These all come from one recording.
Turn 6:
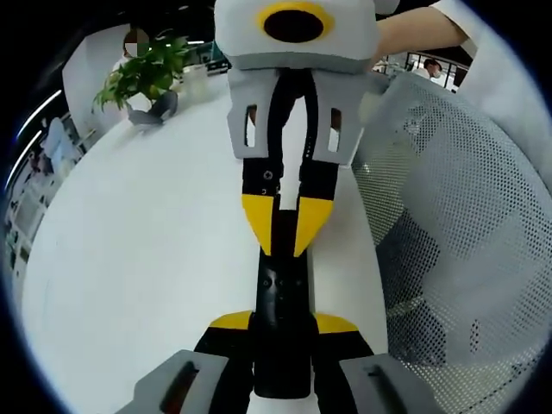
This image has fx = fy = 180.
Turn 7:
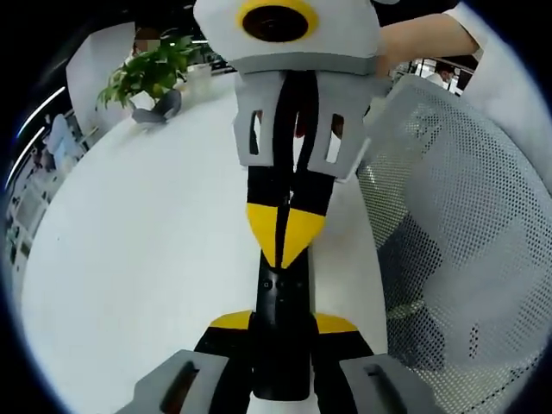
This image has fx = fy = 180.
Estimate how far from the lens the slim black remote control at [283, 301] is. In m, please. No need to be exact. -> The depth is 0.12 metres.
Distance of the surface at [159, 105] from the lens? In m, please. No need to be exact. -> About 0.38 metres from the camera.
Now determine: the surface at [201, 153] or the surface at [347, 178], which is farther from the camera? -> That would be the surface at [201, 153].
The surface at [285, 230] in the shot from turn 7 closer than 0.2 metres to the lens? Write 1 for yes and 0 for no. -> 1
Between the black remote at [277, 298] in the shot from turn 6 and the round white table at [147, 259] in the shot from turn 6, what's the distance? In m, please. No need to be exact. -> Approximately 0.14 metres.
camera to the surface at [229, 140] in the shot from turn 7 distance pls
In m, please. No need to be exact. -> 0.28 metres.
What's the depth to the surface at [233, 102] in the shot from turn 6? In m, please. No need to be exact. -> Close to 0.09 metres.
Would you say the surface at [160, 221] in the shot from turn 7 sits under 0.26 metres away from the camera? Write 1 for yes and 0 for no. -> 1
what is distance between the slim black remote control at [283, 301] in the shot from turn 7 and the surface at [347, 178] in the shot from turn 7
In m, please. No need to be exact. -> About 0.09 metres apart.
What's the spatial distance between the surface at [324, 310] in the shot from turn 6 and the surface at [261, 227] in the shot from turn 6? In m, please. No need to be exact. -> Somewhere around 0.08 metres.
